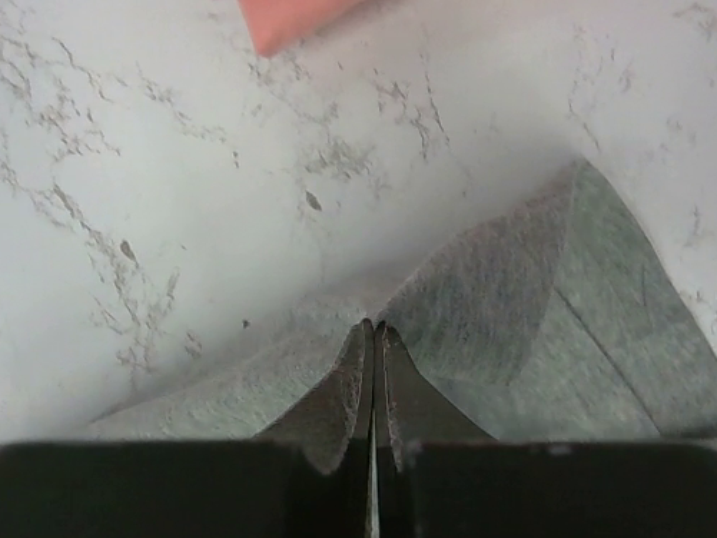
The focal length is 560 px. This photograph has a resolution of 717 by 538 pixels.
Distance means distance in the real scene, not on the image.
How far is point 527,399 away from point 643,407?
0.171ft

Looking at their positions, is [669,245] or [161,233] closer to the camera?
[669,245]

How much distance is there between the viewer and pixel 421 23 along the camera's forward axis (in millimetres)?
288

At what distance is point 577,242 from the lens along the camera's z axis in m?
0.260

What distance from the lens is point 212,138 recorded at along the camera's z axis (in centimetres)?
33.1

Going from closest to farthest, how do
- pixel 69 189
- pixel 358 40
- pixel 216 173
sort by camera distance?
pixel 358 40, pixel 216 173, pixel 69 189

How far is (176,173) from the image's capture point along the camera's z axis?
34.0 cm

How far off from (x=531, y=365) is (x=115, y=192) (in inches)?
10.59

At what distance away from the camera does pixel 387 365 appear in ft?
0.368

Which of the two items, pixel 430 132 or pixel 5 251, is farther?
pixel 5 251

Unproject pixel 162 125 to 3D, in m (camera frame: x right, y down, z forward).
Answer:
(-0.119, -0.088, 0.343)

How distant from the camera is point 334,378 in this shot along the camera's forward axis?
0.344 ft

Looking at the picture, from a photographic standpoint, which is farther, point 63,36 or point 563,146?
point 63,36

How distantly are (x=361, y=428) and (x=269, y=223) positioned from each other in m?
0.245

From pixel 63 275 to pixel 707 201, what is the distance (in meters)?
0.372

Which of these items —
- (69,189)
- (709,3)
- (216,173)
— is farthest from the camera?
(69,189)

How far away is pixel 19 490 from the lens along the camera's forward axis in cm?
3.3

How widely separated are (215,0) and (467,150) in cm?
17.8

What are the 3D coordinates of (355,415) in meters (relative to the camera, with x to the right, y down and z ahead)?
(0.000, 0.023, 0.088)

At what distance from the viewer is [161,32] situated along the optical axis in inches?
13.54

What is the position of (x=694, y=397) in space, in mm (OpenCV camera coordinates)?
(152, 58, 245)

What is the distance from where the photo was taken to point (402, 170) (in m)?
0.291

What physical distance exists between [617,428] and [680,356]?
0.044 meters
